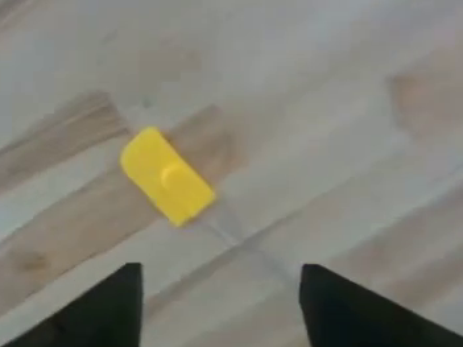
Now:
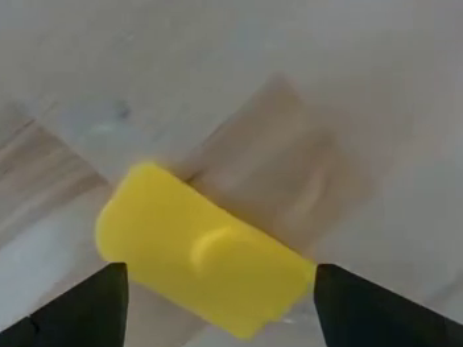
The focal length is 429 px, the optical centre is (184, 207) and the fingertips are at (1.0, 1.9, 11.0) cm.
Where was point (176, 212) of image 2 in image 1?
[158, 154]
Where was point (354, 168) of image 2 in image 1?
[241, 149]
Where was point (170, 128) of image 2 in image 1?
[164, 115]
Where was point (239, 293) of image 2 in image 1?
[179, 200]
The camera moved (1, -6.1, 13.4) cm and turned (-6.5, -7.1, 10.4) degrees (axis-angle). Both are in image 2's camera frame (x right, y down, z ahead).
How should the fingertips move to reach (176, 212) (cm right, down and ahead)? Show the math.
Match in image 1: (158, 154)
Lens distortion: small
Without the rotation = (158, 154) rotated by (6.5, 7.1, -10.4) degrees = (197, 105)
Shift in y = 105 − 212 = -107 px
Pixels from centre = 105 − 207 = -102 px
Depth = (focal length × move down − pixels from centre × move ahead) ÷ shift = (429 × (-6.1) − (-102) × 13.4) ÷ (-107) = (-2616.9 − (-1366.8)) ÷ (-107) = -1250.1 ÷ (-107) = 11.7 cm
Right of the camera = (x − centre x) × depth ÷ focal length = (176 − 184) × 11.7 ÷ 429 = -0.2 cm
Down from the camera = (y − centre y) × depth ÷ focal length = (212 − 207) × 11.7 ÷ 429 = 0.1 cm
Offset = (right, down, depth) − fingertips = (-0.2, 0.1, 11.7) − (1.0, 1.9, 11.0) = (-1.2, -1.8, 0.7) cm
Would closing now pinch that exact spot? maybe
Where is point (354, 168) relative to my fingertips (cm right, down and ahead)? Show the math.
Match in image 1: (241, 149)
Lens distortion: small
Without the rotation = (241, 149) rotated by (6.5, 7.1, -10.4) degrees = (281, 82)
Shift in y = 82 − 168 = -86 px
Pixels from centre = 82 − 207 = -125 px
Depth = (focal length × move down − pixels from centre × move ahead) ÷ shift = (429 × (-6.1) − (-125) × 13.4) ÷ (-86) = (-2616.9 − (-1675)) ÷ (-86) = -941.9 ÷ (-86) = 11.0 cm
Right of the camera = (x − centre x) × depth ÷ focal length = (354 − 184) × 11.0 ÷ 429 = 4.4 cm
Down from the camera = (y − centre y) × depth ÷ focal length = (168 − 207) × 11.0 ÷ 429 = -1.0 cm
Offset = (right, down, depth) − fingertips = (4.4, -1.0, 11.0) − (1.0, 1.9, 11.0) = (3.4, -2.9, 0.0) cm
Would closing now pinch that exact spot? no
